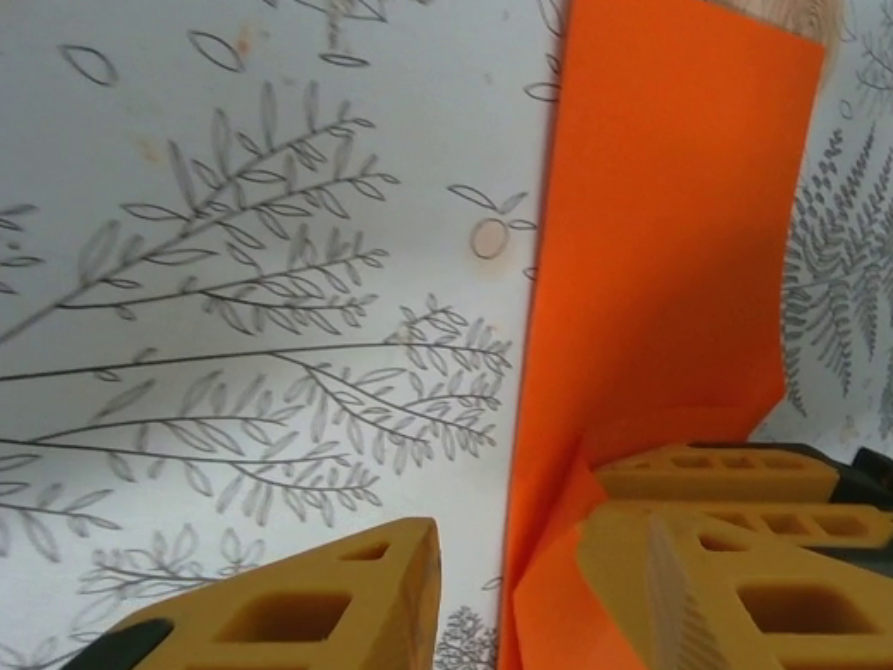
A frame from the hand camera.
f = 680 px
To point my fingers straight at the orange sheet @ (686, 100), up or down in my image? up
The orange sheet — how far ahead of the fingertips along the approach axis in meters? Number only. 0.091
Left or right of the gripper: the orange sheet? right
